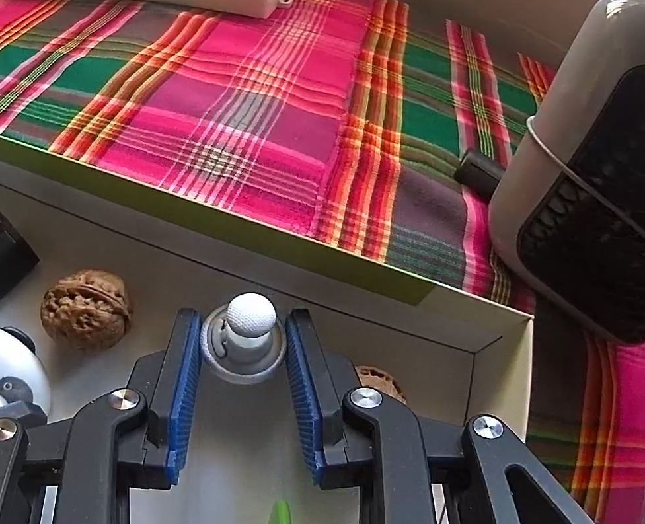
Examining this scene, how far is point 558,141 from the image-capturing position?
12.2 cm

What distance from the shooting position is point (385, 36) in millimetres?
267

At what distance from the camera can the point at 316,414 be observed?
0.261 ft

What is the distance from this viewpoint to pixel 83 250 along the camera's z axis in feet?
0.433

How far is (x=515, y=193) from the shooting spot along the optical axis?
148 millimetres

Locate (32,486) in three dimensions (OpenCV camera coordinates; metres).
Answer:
(-0.054, 0.048, 0.056)

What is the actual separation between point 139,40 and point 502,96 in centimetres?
25.5

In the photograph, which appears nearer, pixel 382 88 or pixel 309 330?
pixel 309 330

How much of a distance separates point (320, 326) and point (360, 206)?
0.197ft

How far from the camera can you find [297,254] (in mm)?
121

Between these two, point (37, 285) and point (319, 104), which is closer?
point (37, 285)

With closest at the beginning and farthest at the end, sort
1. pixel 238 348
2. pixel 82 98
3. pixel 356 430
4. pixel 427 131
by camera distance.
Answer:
pixel 356 430
pixel 238 348
pixel 82 98
pixel 427 131

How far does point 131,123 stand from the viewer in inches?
6.69

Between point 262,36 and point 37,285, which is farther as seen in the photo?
point 262,36

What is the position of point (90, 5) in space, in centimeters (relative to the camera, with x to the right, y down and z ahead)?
(-17.0, -19.7, 22.8)

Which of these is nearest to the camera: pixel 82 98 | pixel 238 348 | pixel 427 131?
pixel 238 348

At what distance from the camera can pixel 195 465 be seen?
10.9 centimetres

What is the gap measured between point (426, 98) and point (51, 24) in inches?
10.65

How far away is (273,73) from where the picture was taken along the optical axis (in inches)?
8.32

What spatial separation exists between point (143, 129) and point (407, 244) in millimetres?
131

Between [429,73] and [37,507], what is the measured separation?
29.4 centimetres

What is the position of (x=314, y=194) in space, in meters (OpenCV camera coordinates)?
(-0.003, -0.029, 0.172)

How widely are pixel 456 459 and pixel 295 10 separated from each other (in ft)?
0.977
